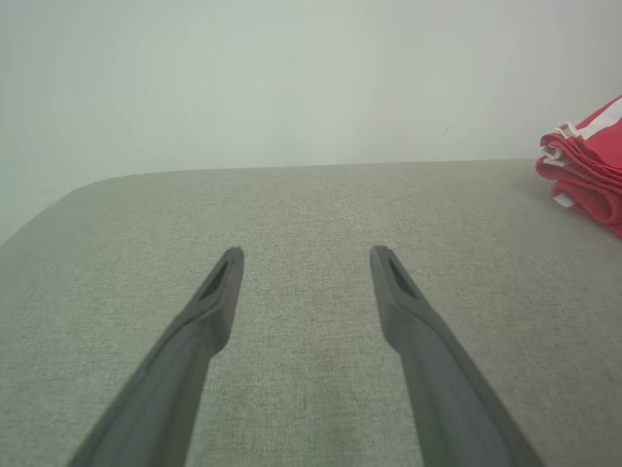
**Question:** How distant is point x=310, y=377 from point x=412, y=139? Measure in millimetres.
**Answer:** approximately 543 mm

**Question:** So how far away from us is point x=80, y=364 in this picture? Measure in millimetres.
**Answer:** approximately 188 mm

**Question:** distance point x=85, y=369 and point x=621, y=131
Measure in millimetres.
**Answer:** approximately 497 mm

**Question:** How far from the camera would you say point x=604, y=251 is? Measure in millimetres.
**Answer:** approximately 265 mm

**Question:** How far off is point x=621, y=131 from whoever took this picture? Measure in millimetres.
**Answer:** approximately 303 mm

